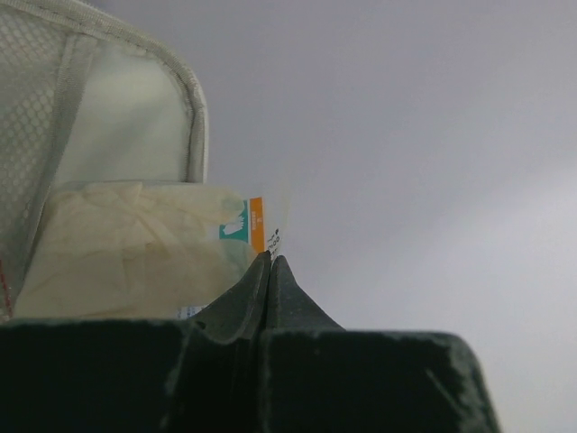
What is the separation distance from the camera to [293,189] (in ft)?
1.525

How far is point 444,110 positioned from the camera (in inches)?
16.19

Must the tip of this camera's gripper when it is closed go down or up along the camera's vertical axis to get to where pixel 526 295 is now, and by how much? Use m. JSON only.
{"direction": "down", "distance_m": 0.081}

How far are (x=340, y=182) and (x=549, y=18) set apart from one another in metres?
0.281

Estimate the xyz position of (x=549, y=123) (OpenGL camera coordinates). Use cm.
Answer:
(29.8, 10.9, -39.6)

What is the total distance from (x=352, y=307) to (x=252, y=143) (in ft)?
0.855

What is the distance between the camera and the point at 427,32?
396 millimetres

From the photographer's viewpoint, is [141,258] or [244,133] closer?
[141,258]

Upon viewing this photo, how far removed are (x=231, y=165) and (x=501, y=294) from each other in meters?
0.392

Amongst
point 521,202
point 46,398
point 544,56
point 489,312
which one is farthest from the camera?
point 489,312

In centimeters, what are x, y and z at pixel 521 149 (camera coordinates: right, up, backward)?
(27.3, 8.1, -40.7)

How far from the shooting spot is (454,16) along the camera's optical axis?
38.7 cm

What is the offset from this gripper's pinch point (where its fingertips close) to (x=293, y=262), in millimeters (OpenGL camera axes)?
(14, -43, -340)

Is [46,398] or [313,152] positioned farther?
[313,152]

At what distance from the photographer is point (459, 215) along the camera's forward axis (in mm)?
437

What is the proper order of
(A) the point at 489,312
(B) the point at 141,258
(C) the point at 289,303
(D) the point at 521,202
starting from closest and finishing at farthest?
(C) the point at 289,303, (B) the point at 141,258, (D) the point at 521,202, (A) the point at 489,312

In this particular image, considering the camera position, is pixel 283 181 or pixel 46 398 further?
pixel 283 181

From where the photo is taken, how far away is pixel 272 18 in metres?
0.421

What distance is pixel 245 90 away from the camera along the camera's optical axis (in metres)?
0.446

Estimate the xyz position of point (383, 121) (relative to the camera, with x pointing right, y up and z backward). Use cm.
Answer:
(11.6, 11.8, -42.6)

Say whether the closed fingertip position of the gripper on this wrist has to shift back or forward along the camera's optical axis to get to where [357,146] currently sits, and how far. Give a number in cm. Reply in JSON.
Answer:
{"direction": "forward", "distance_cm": 28.8}

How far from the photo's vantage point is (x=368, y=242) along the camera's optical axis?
46.5cm

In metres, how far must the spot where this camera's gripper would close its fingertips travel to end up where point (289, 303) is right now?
0.059

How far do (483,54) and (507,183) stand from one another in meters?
0.151

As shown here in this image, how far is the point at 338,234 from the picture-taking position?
1.537 feet

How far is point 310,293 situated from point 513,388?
0.309m

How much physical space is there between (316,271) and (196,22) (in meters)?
0.357
